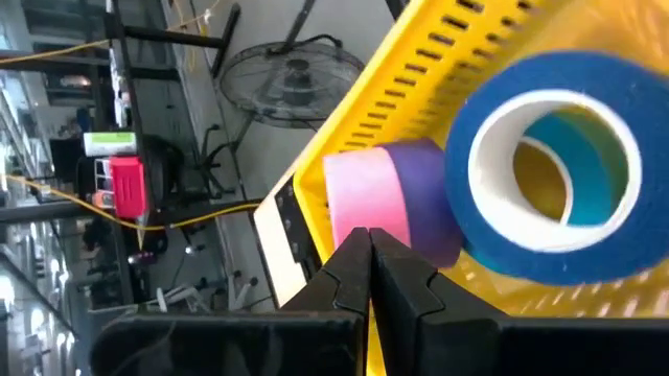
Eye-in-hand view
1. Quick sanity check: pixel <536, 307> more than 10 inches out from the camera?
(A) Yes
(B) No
B
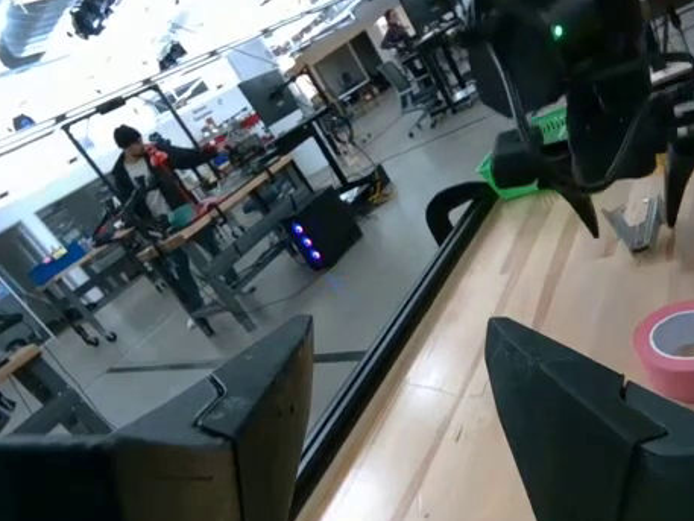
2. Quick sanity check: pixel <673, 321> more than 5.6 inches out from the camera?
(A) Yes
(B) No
A
